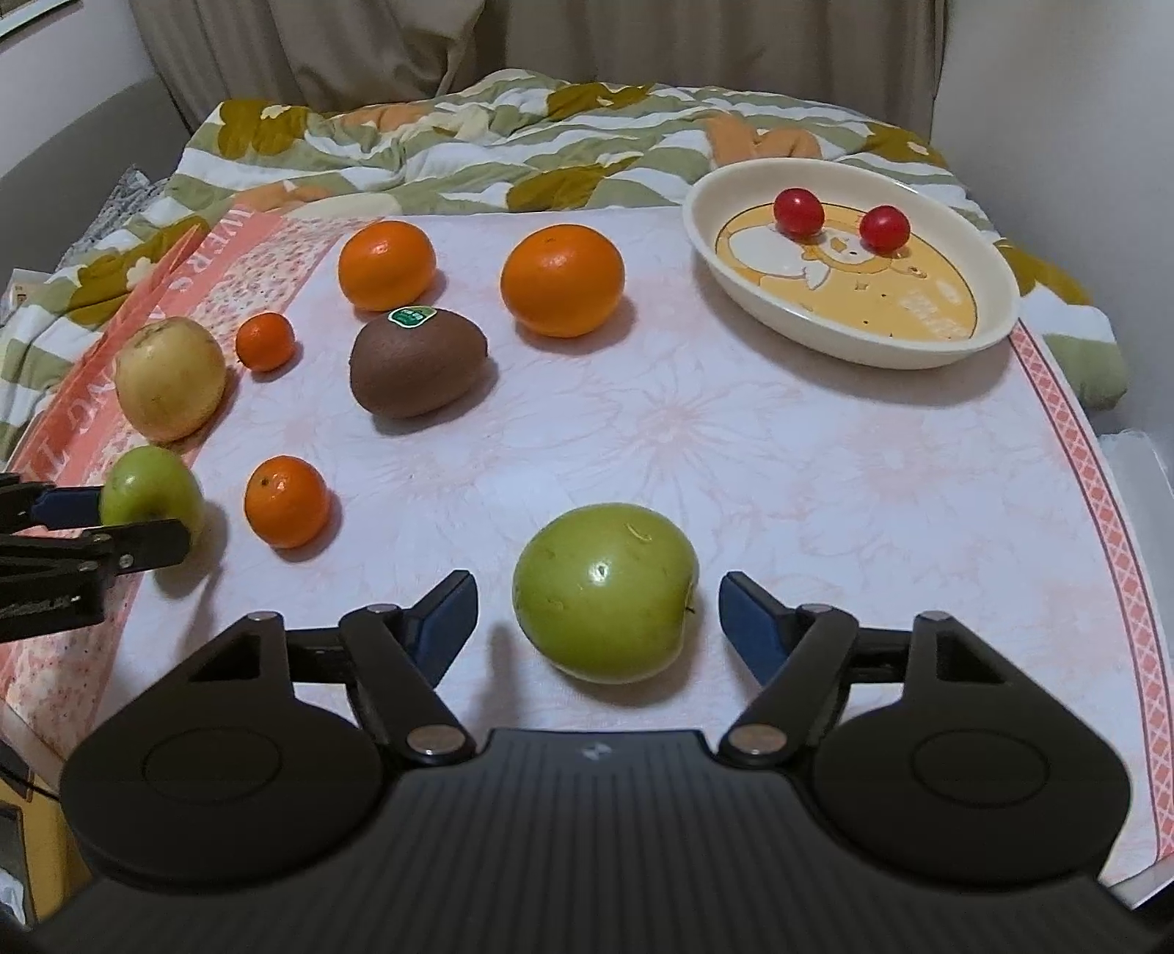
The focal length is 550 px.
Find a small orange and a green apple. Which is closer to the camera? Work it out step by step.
Small orange: at (564, 273), depth: about 23.8 cm
Green apple: at (605, 581), depth: about 12.4 cm
Compare the depths: 12.4 < 23.8
Closer to the camera: green apple
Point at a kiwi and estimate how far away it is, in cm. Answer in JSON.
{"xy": [413, 359], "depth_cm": 21.9}
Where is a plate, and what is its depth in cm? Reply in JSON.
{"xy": [931, 303], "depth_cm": 26.5}
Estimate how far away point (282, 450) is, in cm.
23.8
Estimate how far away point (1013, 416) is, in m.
0.219
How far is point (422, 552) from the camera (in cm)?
20.0
